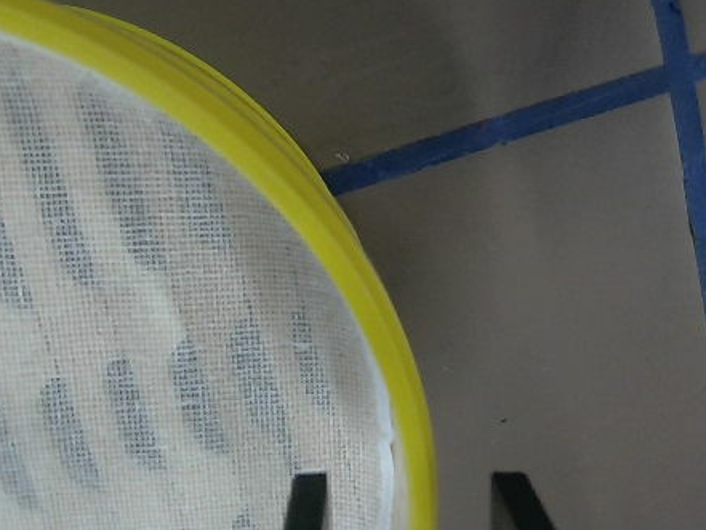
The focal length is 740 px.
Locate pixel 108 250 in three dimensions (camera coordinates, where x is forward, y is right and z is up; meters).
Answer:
(0.168, -0.055, 0.003)

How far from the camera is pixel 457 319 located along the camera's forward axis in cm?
27.4

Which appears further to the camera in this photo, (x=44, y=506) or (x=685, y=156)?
(x=685, y=156)

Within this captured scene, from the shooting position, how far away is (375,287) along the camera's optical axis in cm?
14.5

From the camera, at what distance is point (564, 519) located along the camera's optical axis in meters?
0.301

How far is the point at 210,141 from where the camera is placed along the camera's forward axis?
0.130m

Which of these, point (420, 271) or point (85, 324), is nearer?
point (85, 324)

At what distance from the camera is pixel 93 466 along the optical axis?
0.181 metres

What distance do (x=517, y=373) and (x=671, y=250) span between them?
0.073m

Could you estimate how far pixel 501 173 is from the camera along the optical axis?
263 millimetres

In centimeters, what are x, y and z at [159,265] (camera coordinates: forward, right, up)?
(16.9, -4.4, 0.0)

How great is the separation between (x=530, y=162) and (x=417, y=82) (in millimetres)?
50

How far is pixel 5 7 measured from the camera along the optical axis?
0.404ft

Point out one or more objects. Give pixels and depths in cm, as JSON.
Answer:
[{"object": "white woven cloth liner", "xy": [80, 316], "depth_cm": 17.1}]

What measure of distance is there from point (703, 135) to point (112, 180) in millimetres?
210

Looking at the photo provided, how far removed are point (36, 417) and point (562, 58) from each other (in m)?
0.198

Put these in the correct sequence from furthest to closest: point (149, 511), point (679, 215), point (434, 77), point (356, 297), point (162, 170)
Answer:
point (679, 215)
point (434, 77)
point (149, 511)
point (162, 170)
point (356, 297)

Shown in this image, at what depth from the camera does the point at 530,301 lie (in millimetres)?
276
